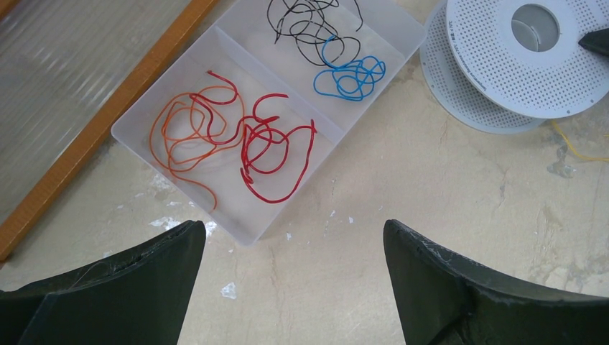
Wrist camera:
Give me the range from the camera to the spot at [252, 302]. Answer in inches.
I'd estimate 12.9 in.
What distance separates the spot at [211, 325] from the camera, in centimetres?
It's roughly 32.1 cm from the lens.
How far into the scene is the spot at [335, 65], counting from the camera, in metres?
0.362 m.
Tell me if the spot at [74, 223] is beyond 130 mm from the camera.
Yes
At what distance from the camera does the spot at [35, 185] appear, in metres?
Close to 0.301 m.
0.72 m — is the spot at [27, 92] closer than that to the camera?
Yes
